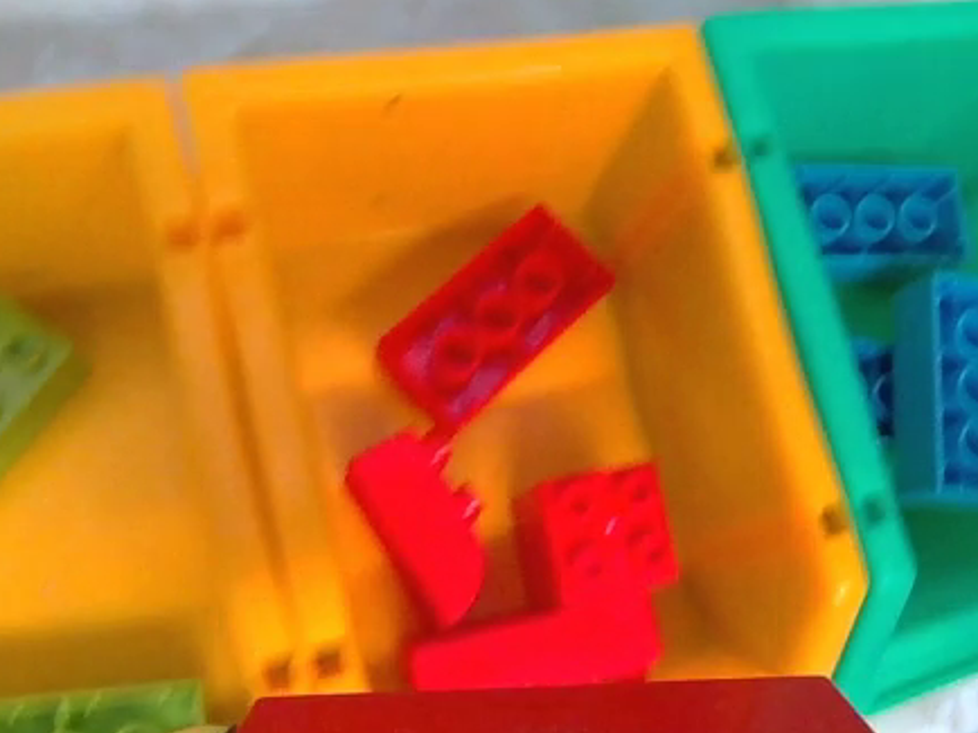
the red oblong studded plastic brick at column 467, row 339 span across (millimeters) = 30
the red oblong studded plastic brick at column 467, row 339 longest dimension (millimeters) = 65
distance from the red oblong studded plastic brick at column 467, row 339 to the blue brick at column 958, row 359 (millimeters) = 142
